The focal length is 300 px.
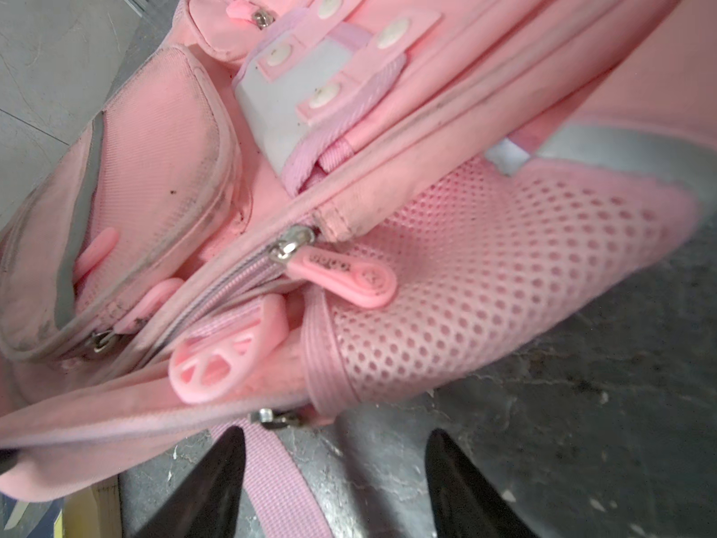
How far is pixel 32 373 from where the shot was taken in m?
0.13

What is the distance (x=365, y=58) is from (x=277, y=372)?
10.2 cm

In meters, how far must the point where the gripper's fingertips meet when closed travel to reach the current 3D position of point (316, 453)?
0.07

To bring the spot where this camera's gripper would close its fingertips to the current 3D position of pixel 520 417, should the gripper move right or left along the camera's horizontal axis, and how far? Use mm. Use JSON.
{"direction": "right", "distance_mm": 67}

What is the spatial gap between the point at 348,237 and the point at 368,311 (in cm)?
2.4

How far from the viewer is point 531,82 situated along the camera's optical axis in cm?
8.6

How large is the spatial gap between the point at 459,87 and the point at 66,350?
0.585ft

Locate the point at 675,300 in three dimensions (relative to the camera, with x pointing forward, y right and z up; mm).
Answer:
(111, 110, -10)

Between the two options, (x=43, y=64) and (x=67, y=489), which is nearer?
(x=67, y=489)

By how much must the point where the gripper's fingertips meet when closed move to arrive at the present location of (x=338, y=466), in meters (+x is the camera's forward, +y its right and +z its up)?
(0.052, -0.006, -0.039)

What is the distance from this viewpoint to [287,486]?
0.496 feet

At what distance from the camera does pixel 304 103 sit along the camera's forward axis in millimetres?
119

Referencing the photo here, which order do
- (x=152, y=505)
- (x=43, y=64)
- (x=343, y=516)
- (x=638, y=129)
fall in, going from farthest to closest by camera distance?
(x=43, y=64) > (x=152, y=505) > (x=343, y=516) > (x=638, y=129)

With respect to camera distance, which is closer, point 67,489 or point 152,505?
point 67,489

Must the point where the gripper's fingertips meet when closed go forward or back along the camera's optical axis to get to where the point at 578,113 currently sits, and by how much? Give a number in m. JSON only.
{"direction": "back", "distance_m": 0.019}

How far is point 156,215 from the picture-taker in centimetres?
13.4

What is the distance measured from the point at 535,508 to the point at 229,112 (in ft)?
0.67

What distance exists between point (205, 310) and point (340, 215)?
0.06 meters

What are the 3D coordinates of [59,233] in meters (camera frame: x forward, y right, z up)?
(0.161, -0.169, 0.019)

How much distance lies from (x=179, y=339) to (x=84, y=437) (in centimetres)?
3.7

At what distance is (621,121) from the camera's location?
0.235 feet

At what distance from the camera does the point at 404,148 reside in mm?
89

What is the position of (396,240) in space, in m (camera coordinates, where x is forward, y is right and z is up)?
(0.093, 0.011, 0.008)

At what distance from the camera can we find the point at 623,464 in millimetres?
107

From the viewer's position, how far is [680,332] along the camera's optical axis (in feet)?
0.36

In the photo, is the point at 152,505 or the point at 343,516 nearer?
the point at 343,516

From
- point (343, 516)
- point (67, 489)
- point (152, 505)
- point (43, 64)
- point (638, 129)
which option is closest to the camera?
point (638, 129)
